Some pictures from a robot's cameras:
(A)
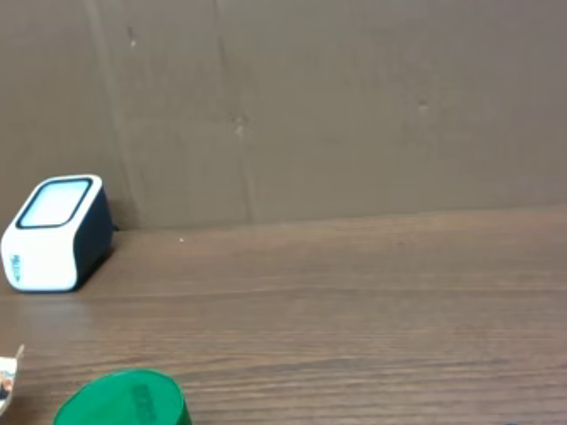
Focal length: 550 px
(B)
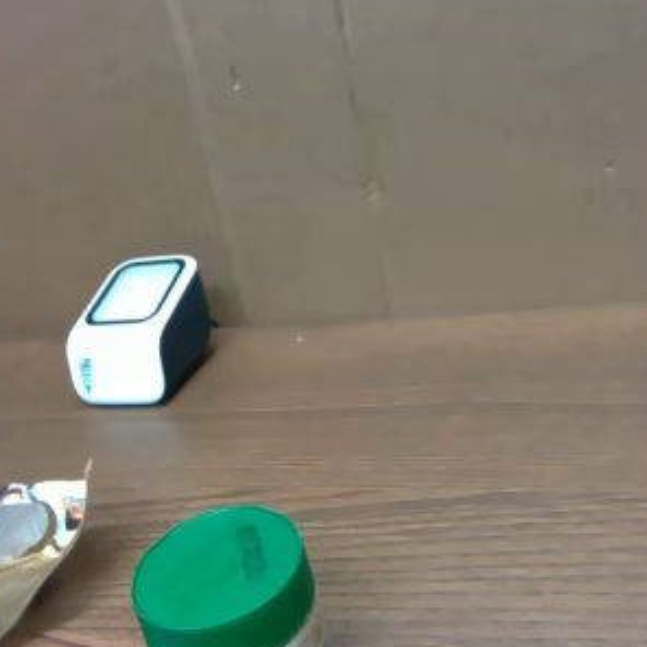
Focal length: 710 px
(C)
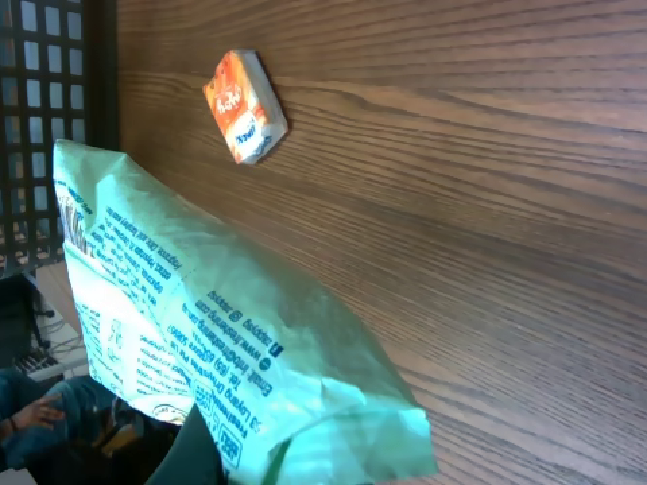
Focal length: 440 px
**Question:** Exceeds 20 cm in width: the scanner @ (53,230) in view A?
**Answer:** no

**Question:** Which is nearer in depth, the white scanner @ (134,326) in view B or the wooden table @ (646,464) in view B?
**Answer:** That's the wooden table.

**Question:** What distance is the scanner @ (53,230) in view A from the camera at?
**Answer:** Close to 57.1 cm.

